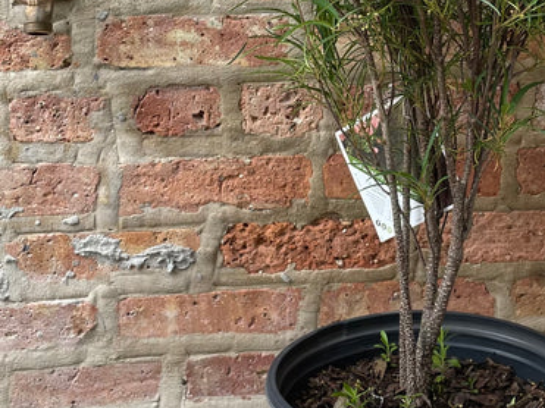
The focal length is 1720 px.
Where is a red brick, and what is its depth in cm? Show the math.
Pixel: (215, 184)
Edge pixels: (121, 190), (310, 176)
Span in pixels = √((310 − 121)² + (190 − 176)²) = 190 px
Actual span ≈ 18.8 cm
Distance from the camera = focal length × actual span ÷ span in pixels = 1720 × 18.8 ÷ 190 = 170.2 cm
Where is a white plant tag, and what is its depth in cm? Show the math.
Pixel: (375, 188)
Edge pixels: (344, 131), (394, 237)
Span in pixels = √((394 − 344)² + (237 − 131)²) = 117 px
Actual span ≈ 11.1 cm
Distance from the camera = focal length × actual span ÷ span in pixels = 1720 × 11.1 ÷ 117 = 163.2 cm
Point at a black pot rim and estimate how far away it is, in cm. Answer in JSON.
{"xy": [463, 344], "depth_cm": 160.0}
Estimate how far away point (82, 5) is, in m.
1.657
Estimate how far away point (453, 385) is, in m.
1.540
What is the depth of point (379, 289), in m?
1.747
